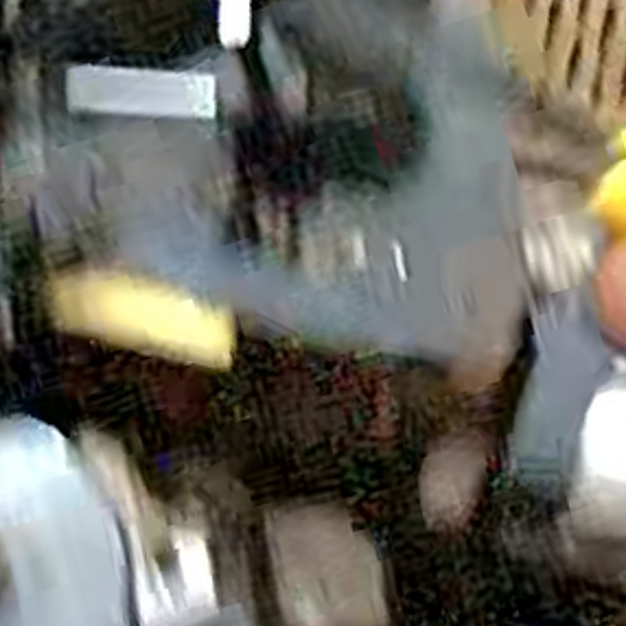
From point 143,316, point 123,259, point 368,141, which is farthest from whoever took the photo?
point 368,141

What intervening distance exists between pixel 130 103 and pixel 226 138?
0.036 metres

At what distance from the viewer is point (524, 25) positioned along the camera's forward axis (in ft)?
1.898

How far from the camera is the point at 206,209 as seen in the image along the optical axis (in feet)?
1.555

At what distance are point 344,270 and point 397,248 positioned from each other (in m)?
0.023

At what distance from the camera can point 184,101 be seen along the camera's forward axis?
0.484 meters

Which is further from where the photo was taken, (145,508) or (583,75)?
(583,75)

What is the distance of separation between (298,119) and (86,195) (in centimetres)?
8.4

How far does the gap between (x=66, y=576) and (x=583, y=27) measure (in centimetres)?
30.8

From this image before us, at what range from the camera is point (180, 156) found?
18.76 inches

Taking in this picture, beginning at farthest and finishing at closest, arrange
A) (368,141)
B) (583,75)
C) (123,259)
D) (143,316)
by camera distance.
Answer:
1. (583,75)
2. (368,141)
3. (123,259)
4. (143,316)

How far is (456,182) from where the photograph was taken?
51.7 cm

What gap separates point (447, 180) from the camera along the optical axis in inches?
20.31

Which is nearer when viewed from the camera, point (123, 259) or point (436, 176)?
point (123, 259)

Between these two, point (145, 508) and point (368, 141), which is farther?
point (368, 141)

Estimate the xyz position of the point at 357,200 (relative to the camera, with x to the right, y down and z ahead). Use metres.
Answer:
(0.016, -0.041, 0.499)

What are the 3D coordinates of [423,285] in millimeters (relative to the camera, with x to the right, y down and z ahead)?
(40, -10, 492)

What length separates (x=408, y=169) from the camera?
20.12 inches

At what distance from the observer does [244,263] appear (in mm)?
472

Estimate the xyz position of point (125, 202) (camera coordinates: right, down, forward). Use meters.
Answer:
(-0.062, -0.037, 0.466)

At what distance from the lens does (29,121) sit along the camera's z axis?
0.471m

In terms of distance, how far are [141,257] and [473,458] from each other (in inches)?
5.69

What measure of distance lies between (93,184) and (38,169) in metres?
0.018
